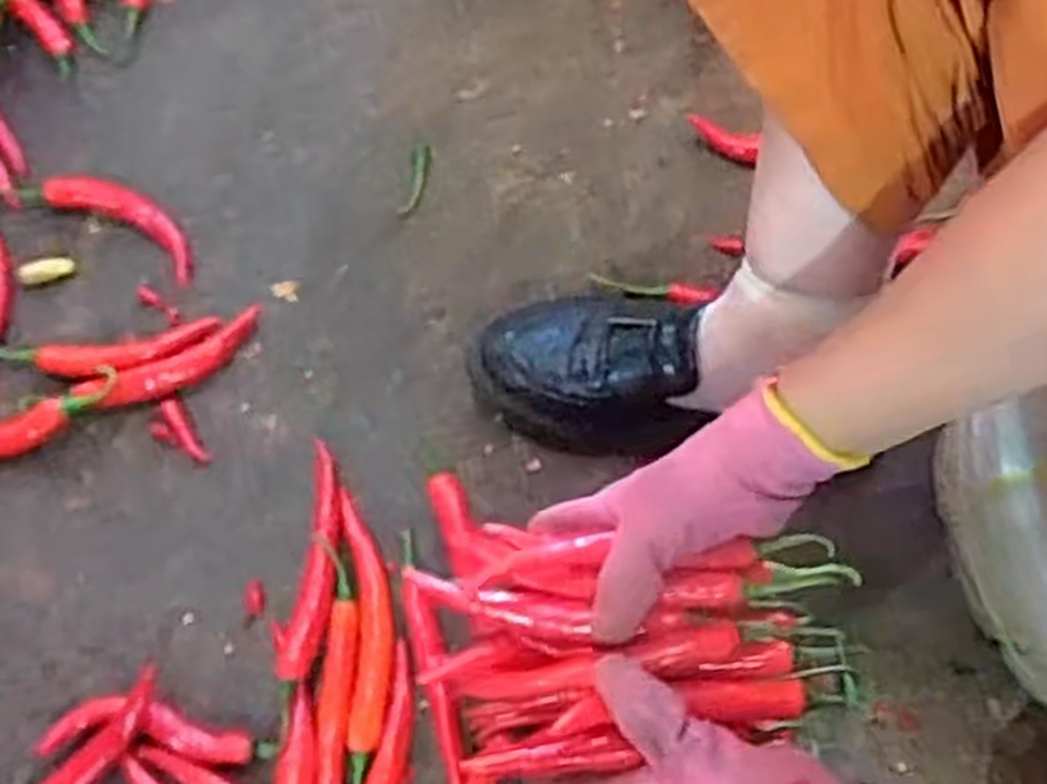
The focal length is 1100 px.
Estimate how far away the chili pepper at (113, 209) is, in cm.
71.9
